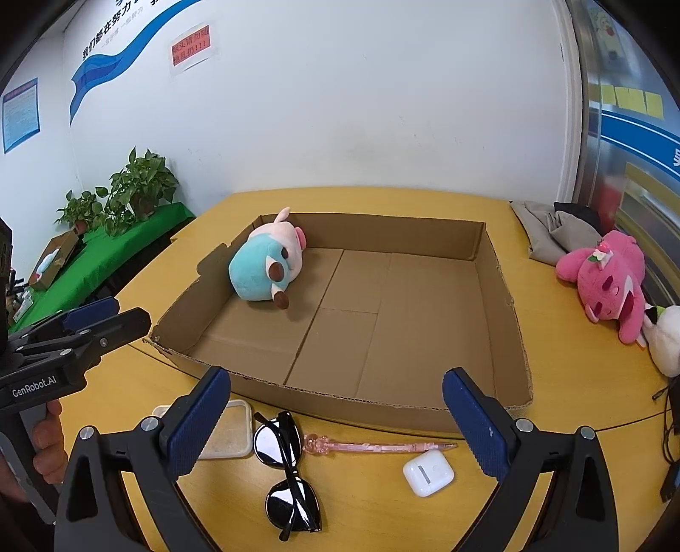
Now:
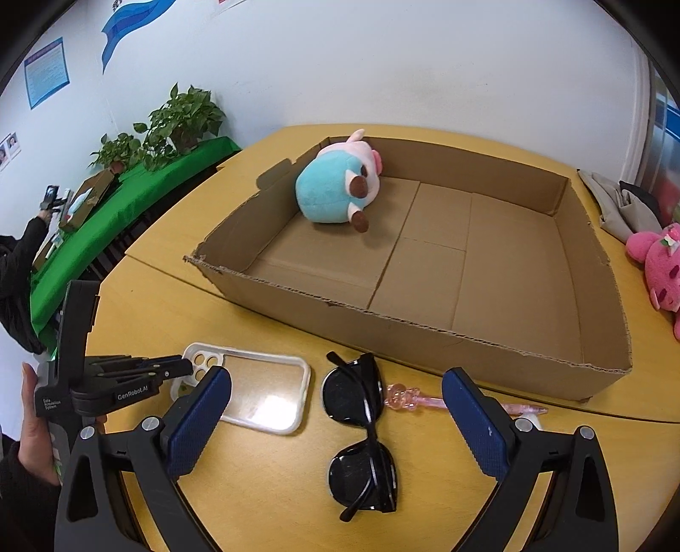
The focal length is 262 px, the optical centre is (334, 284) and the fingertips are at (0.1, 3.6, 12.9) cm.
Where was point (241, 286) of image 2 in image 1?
[187, 363]
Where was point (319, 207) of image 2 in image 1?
[248, 289]
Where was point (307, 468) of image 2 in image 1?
[248, 500]
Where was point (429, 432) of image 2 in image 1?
[344, 471]
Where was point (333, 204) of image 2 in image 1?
[258, 287]
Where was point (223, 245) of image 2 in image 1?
[172, 326]
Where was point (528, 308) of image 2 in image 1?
[436, 359]
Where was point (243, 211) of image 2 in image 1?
[187, 295]
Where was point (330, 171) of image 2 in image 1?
[254, 258]
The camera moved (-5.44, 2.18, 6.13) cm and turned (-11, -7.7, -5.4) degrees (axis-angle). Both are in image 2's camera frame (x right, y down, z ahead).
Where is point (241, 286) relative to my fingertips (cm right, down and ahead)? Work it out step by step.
In image 1: (187, 363)
Lens distortion: too large to triangulate
Depth ≈ 24.1 cm
Right of the camera ≈ -9.0 cm
Down from the camera ≈ 0.2 cm
Offset = (right, down, depth) − fingertips = (-9.0, 0.2, 24.1) − (0.1, 3.6, 12.9) = (-9.1, -3.4, 11.2) cm
If I closed now, would that point be between the fingertips? no
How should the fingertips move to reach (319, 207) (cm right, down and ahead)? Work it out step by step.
In image 1: (248, 289)
Lens distortion: too large to triangulate
Depth ≈ 33.7 cm
Right of the camera ≈ -2.0 cm
Down from the camera ≈ -10.3 cm
Offset = (right, down, depth) − fingertips = (-2.0, -10.3, 33.7) − (0.1, 3.6, 12.9) = (-2.1, -13.9, 20.8) cm
If I closed now, would that point be between the fingertips? no
